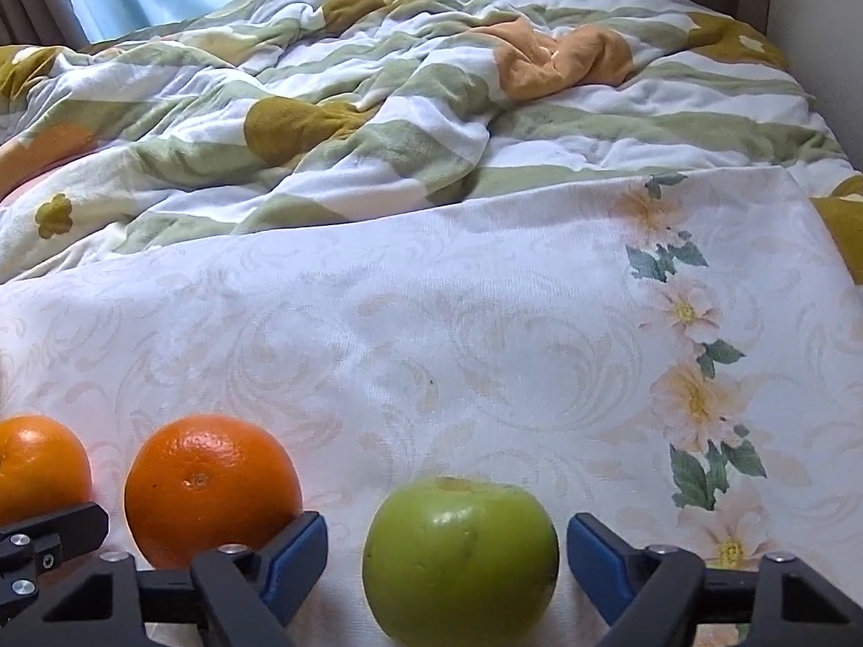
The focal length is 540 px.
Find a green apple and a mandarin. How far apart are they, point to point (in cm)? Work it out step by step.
Green apple: at (458, 555), depth ~ 11.0 cm
Mandarin: at (212, 480), depth ~ 13.9 cm
Offset in the image plane ~ 6.8 cm
Depth offset = 13.9 - 11.0 = 2.9 cm
Straight-line distance = sqrt(offset in the image plane**2 + depth offset**2) = sqrt(6.8**2 + 2.9**2) = 7.4 cm
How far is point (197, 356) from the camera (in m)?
0.211
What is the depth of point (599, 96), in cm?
59.8
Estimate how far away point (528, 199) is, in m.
0.249
